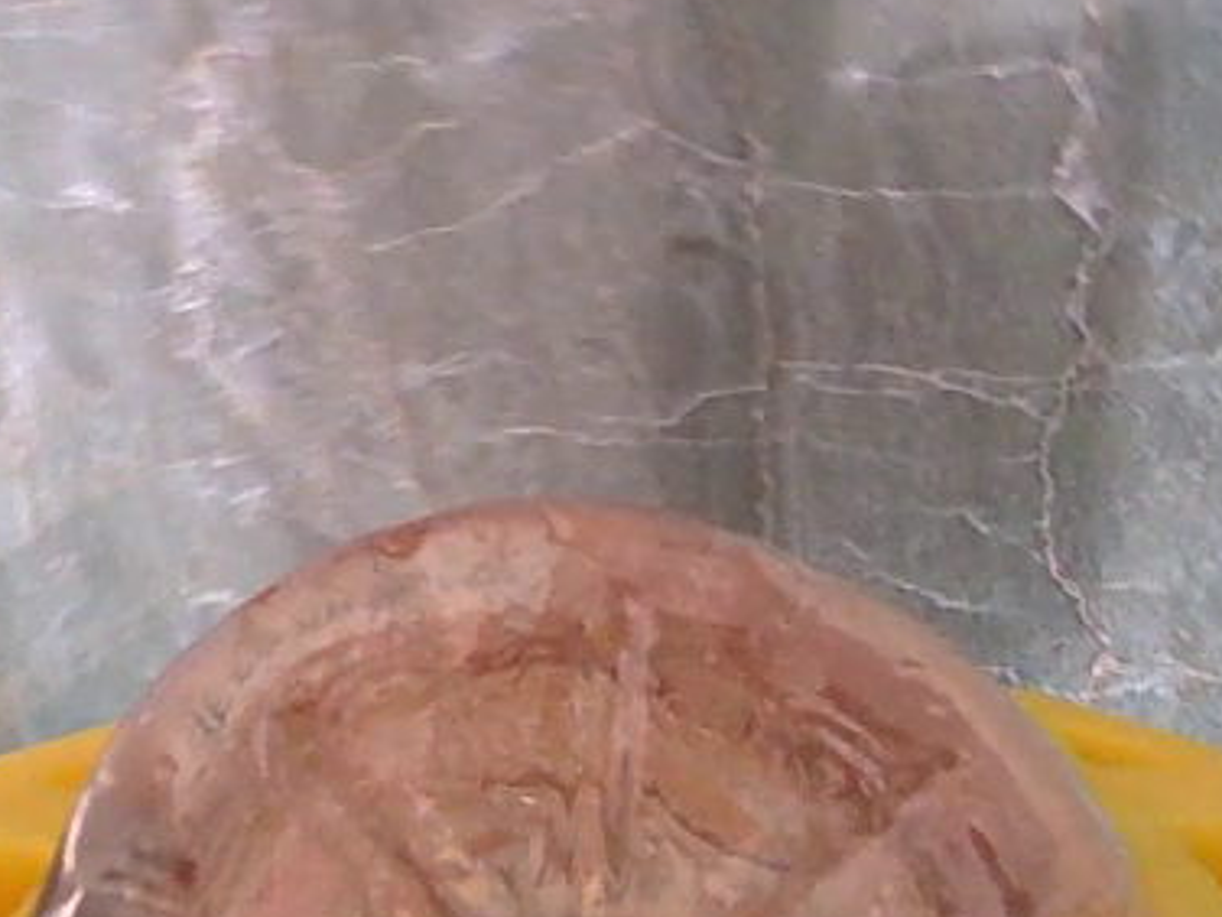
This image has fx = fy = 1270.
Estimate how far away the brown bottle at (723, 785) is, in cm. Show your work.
Physical size ≈ 5.2 cm
Endpoints: (92, 785), (1077, 785)
Size in the image = 1077 - 92 = 985 px
Distance = focal length × physical size / size in the image = 1270 × 5.2 / 985 = 6.7 cm
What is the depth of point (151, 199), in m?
0.172
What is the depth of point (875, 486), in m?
0.132
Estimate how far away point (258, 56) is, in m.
0.155
